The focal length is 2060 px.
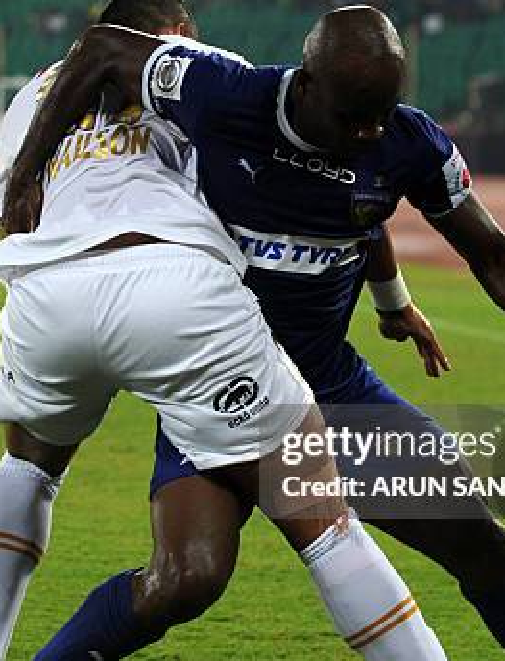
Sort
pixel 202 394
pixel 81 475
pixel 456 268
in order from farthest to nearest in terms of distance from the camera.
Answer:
1. pixel 456 268
2. pixel 81 475
3. pixel 202 394

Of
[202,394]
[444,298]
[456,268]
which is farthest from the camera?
[456,268]

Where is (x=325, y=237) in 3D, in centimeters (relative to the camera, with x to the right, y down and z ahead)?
(16, -21, 462)

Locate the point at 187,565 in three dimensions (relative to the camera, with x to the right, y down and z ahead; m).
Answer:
(-0.14, 0.49, 4.33)

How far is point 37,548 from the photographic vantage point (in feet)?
16.3

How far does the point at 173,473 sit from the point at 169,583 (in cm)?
25

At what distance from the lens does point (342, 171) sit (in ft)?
14.9

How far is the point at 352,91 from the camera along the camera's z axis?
425 cm

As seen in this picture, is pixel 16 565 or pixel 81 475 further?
pixel 81 475

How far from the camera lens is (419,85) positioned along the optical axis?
41.4 m

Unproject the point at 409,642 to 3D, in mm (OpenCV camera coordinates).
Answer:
(340, 672, 4459)

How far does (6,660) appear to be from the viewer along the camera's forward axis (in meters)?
5.79

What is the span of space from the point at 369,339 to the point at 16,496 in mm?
9462

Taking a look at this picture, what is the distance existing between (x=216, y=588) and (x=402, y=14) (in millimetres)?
41710

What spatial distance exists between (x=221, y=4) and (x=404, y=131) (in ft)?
141

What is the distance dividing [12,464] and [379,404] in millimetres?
885

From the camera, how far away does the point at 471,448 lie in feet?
16.3

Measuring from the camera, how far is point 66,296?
4.40 m

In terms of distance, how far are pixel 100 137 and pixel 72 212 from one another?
0.22 m

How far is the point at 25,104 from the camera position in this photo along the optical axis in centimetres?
488

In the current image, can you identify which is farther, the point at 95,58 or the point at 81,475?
the point at 81,475

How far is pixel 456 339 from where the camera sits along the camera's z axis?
1446 centimetres
